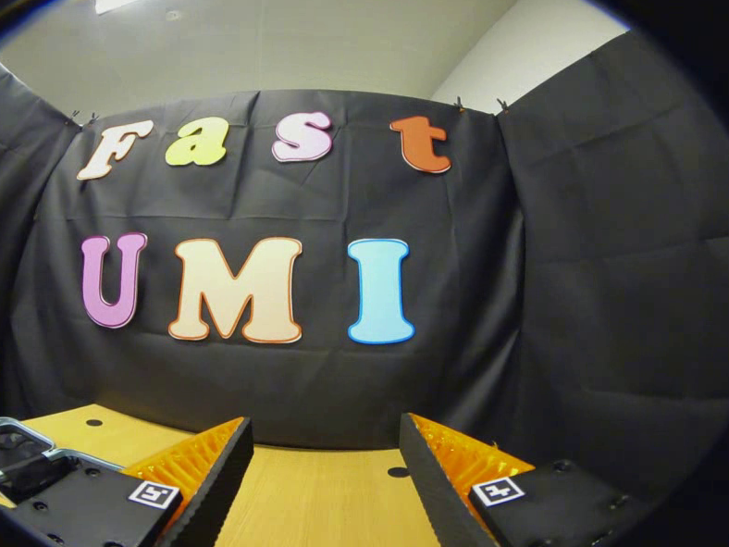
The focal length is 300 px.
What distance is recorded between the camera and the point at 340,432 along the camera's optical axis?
2.170 ft

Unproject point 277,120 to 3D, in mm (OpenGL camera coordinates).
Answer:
(-277, 596, -851)

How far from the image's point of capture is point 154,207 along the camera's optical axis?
0.688 m

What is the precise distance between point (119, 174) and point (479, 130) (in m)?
1.341

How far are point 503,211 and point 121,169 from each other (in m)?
1.314

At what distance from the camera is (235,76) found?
5.837 feet

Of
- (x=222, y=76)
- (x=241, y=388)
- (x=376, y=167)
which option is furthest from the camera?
(x=222, y=76)

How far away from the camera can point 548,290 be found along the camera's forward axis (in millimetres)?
776

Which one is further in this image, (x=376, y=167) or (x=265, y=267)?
(x=376, y=167)

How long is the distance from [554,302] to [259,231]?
0.871 meters

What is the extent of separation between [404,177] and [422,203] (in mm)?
111

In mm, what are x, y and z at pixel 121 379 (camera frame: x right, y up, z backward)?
(-658, -325, -557)

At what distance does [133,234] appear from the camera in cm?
63.8

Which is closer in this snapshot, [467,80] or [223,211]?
[223,211]

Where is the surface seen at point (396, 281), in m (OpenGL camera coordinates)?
(0.085, -0.024, -0.774)

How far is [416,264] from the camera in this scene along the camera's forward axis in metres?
0.801

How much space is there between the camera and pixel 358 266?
772mm

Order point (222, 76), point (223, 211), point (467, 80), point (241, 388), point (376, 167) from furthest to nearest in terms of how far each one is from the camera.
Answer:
1. point (222, 76)
2. point (467, 80)
3. point (376, 167)
4. point (223, 211)
5. point (241, 388)

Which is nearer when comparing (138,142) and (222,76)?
(138,142)

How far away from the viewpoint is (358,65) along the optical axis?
188.6 cm

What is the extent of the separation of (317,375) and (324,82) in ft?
8.527

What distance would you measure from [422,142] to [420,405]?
0.942 m

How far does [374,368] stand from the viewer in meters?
0.711
